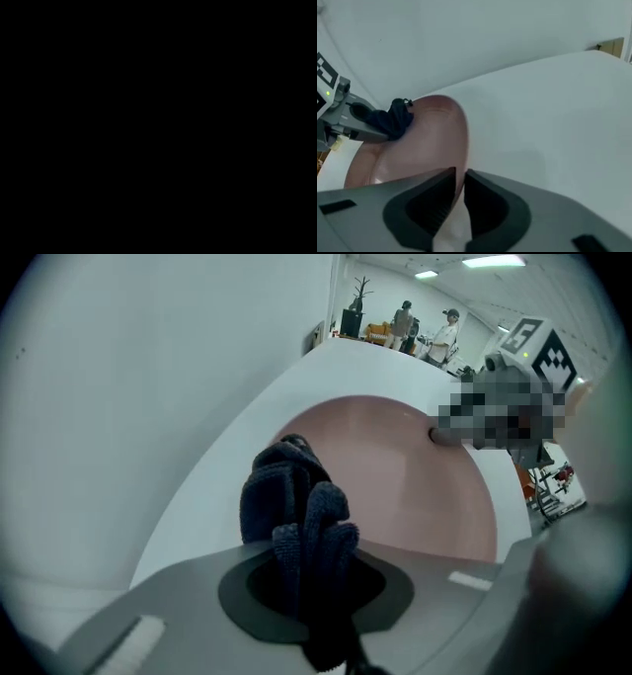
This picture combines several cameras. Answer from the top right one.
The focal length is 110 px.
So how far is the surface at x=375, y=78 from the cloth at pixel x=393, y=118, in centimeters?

28.1 cm

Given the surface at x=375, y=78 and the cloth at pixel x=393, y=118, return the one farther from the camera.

the surface at x=375, y=78

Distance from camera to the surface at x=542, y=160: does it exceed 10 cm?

yep

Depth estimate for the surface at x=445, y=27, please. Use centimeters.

26.4 cm

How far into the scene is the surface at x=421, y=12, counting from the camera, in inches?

8.4 in

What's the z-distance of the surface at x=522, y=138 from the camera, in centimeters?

21.6 cm

